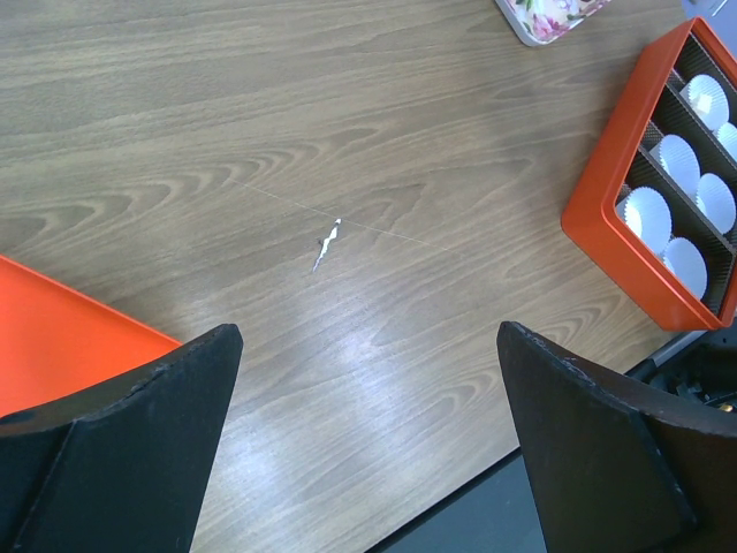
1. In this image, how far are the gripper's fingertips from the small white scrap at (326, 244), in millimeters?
Roughly 213 mm.
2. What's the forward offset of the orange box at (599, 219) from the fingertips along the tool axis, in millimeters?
232 mm or so.
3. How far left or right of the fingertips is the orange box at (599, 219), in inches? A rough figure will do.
My estimate is 9 in right.
